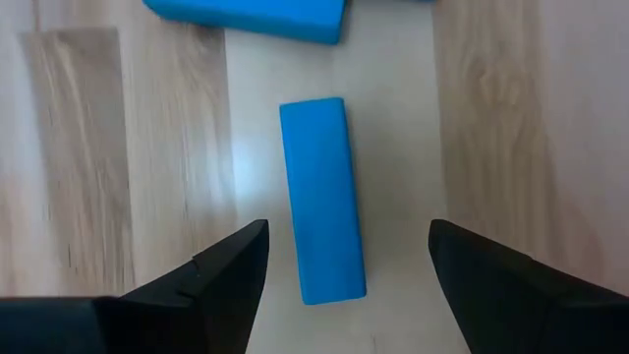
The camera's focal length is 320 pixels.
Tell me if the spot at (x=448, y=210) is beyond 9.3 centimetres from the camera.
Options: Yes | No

Yes

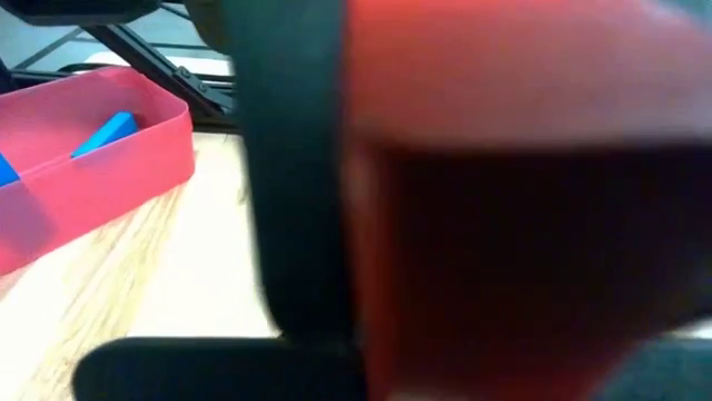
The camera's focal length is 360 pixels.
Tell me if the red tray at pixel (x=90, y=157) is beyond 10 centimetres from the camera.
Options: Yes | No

Yes

